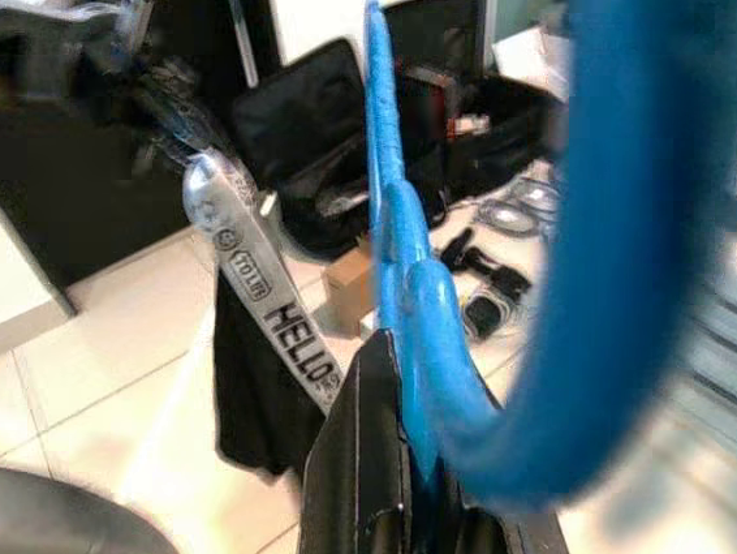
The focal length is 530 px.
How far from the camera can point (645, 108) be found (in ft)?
0.17

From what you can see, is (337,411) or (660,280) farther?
(337,411)

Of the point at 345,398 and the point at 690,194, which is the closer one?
the point at 690,194

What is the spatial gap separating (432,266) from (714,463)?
1.12m

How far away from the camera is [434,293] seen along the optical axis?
7.9 centimetres

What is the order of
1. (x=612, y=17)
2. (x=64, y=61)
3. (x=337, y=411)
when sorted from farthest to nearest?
1. (x=64, y=61)
2. (x=337, y=411)
3. (x=612, y=17)

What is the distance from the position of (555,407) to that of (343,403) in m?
0.03

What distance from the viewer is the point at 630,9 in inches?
2.05

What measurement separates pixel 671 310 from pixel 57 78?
1.158ft

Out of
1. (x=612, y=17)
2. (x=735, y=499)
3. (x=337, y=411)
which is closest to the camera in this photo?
(x=612, y=17)

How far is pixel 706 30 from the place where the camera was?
51 millimetres

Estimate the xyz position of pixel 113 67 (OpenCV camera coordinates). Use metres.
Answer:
(-0.149, -0.123, 0.304)

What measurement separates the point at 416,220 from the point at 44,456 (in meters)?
1.26

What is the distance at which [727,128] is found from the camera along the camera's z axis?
0.175ft

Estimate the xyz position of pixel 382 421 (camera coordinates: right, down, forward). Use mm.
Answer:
(2, 20, 72)

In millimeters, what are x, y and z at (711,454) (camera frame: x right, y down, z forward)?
(633, 327, 971)

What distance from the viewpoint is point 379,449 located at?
0.226 feet

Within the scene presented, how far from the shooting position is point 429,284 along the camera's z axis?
8.2cm

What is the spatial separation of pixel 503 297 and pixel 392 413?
121.2cm

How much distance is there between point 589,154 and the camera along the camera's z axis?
0.179ft

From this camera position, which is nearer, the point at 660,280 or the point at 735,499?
the point at 660,280

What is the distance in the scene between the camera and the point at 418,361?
0.07 meters

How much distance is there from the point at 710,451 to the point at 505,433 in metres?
1.14
